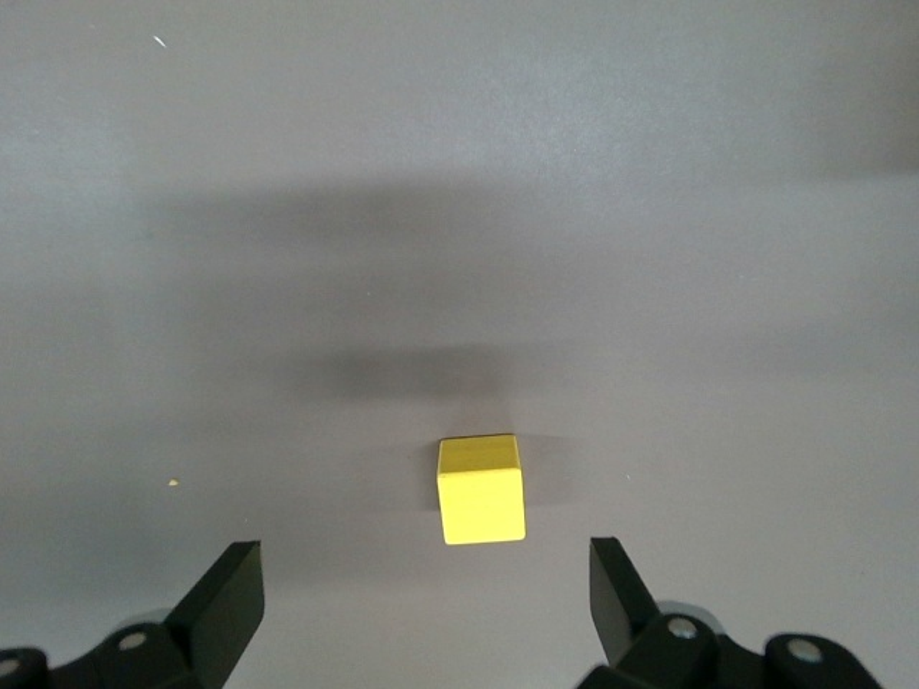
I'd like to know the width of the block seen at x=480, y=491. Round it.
The span of the block seen at x=480, y=491 from edge to edge is 2 inches.
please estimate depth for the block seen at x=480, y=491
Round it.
The estimated depth of the block seen at x=480, y=491 from the camera is 13 inches.
